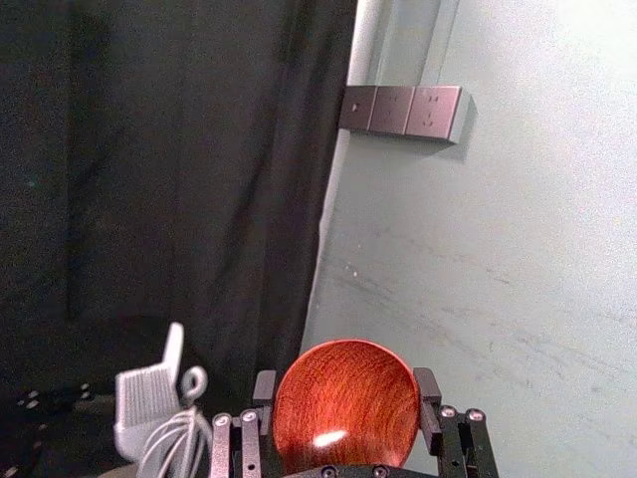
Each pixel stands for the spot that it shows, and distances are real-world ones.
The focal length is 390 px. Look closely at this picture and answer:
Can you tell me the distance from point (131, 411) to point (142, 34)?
65.0 centimetres

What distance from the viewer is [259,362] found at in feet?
3.032

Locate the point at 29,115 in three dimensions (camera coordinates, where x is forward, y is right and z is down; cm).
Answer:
(60.2, -44.7, -19.4)

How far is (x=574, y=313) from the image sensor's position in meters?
0.546

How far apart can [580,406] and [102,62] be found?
0.900 m

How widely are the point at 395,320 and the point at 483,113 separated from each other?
404mm

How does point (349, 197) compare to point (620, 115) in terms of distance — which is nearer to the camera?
point (620, 115)

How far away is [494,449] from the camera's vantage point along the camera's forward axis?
0.624 meters

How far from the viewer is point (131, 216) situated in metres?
0.736

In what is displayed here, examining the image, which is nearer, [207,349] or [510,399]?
[510,399]

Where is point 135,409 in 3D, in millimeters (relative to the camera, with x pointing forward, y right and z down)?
(231, -108, 101)

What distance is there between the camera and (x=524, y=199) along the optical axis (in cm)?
59.5

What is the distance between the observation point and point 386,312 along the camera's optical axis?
78.1 centimetres

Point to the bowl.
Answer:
[346, 402]

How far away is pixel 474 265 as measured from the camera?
0.653 m

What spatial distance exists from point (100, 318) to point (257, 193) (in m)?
0.400

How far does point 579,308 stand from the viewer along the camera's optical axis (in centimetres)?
54.2

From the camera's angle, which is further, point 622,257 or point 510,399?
point 510,399
